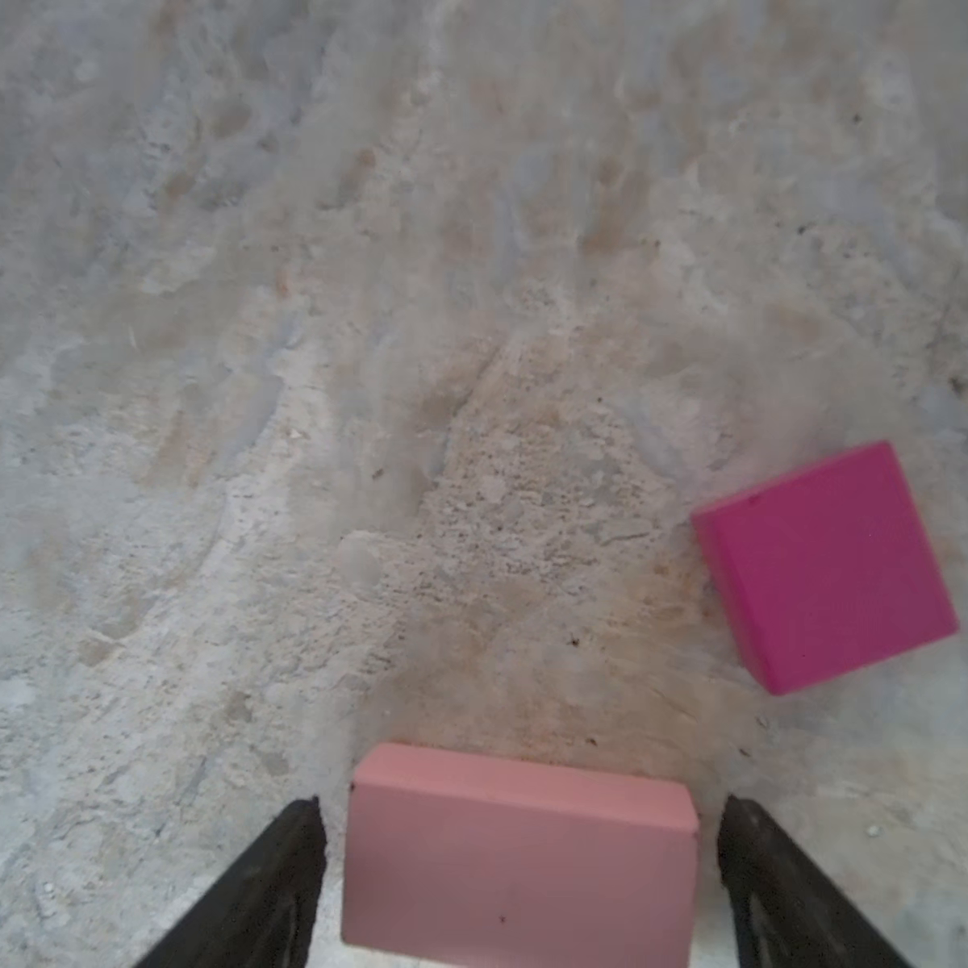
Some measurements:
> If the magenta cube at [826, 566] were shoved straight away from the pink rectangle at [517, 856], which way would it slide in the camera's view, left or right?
right
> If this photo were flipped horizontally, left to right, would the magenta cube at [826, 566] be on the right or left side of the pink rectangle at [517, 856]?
left
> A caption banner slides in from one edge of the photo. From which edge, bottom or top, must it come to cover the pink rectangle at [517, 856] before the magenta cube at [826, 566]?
bottom
